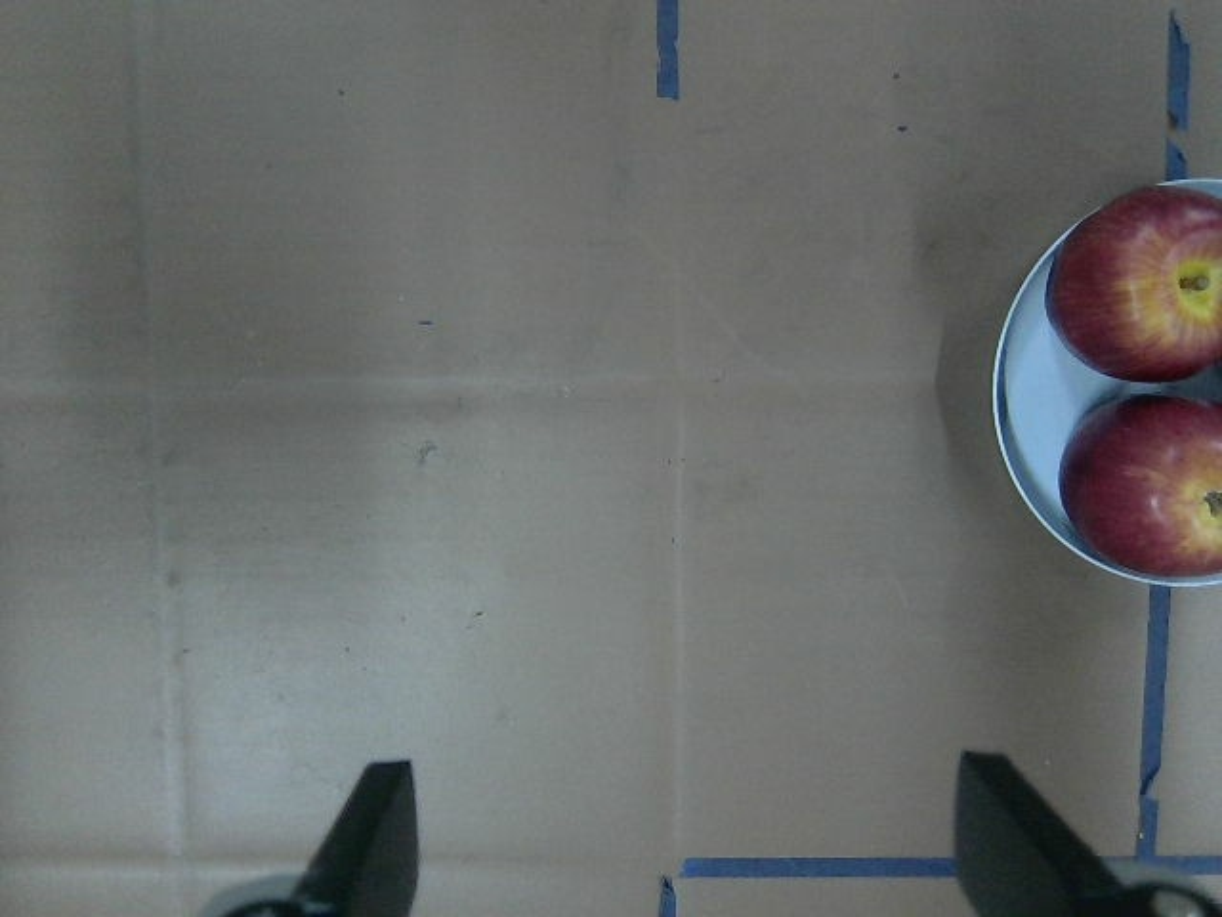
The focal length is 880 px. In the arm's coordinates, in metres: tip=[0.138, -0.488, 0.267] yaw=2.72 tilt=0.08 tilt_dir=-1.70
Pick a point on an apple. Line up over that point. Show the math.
Apple: at (1135, 285)
Going straight down, the gripper lands at: (655, 569)
Offset right in the picture ≈ 0.188 m
Offset up in the picture ≈ 0.119 m
Picture right, in the arm's axes = (cos(yaw), sin(yaw)) = (cos(2.72), sin(2.72)) = (-0.912, 0.409)
Picture up, in the arm's axes = (-sin(yaw), cos(yaw)) = (-0.409, -0.912)
Move = offset right * picture right + offset up * picture up = 0.188 * (-0.912, 0.409) + 0.119 * (-0.409, -0.912) = (-0.220, -0.032) m
New position = tip + move = (0.138, -0.488) + (-0.220, -0.032) = (-0.082, -0.520) m
Length of the move = sqrt((-0.220)^2 + (-0.032)^2) = 0.222 m
Lined up to begin with (within 0.02 m)? 0.222 >= 0.02, so no
